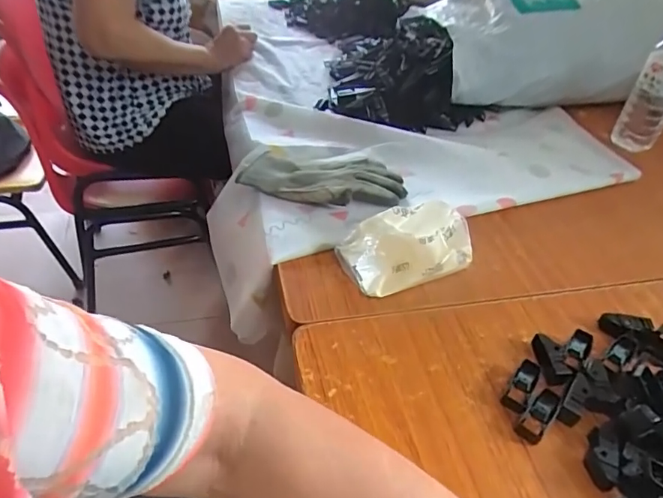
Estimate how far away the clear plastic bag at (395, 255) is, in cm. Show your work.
Edge pixels: (341, 265), (467, 222)
Actual size ≈ 15.4 cm
Size in the image = √((467 − 341)² + (265 − 222)²) = 133 px
Focal length ≈ 500 px
Distance from the camera = focal length × actual size ÷ size in the image = 500 × 15.4 ÷ 133 = 57.9 cm
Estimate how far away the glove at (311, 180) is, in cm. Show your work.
Edge pixels: (236, 176), (407, 191)
Actual size ≈ 23.7 cm
Size in the image = √((407 − 236)² + (191 − 176)²) = 172 px
Distance from the camera = focal length × actual size ÷ size in the image = 500 × 23.7 ÷ 172 = 68.9 cm
